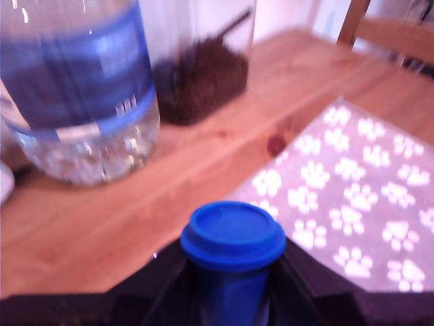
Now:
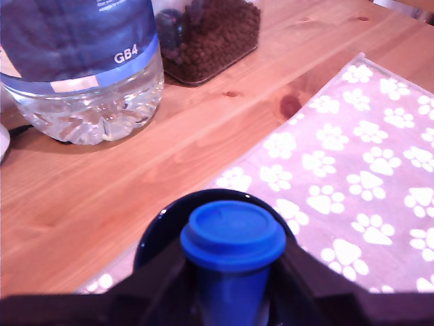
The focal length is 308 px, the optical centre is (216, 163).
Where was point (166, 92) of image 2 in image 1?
[162, 133]
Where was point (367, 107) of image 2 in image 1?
[346, 146]
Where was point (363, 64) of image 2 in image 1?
[342, 105]
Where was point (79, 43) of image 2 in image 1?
[84, 97]
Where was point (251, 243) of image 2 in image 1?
moved
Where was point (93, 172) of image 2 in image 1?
[92, 209]
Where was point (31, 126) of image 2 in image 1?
[34, 167]
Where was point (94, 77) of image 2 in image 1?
[96, 124]
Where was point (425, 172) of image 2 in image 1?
[401, 207]
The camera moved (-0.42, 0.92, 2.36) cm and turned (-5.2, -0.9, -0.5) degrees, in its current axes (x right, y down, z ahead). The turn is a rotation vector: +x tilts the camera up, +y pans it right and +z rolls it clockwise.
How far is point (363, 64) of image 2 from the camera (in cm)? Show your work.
Match in image 1: (342, 105)
Lens distortion: small
Without the rotation = (342, 105) rotated by (5.2, 0.9, 0.5) degrees = (351, 76)
Parallax in x = 351 - 363 = -12 px
Pixels from centre = 351 - 216 = 135 px
Depth = (focal length × move right - pixels from centre × move ahead) / parallax = (308 × (-0.42) - 135 × 2.36) / (-12) = (-129.36 - 318.6) / (-12) = -447.96 / (-12) = 37.3 cm
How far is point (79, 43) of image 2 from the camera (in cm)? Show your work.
Match in image 1: (84, 97)
Lens distortion: small
Without the rotation = (84, 97) rotated by (5.2, 0.9, 0.5) degrees = (87, 66)
Parallax in y = 66 - 43 = 23 px
Pixels from centre = 66 - 163 = -97 px
Depth = (focal length × move down - pixels from centre × move ahead) / parallax = (308 × 0.92 - (-97) × 2.36) / 23 = (283.36 - (-228.92)) / 23 = 512.28 / 23 = 22.3 cm
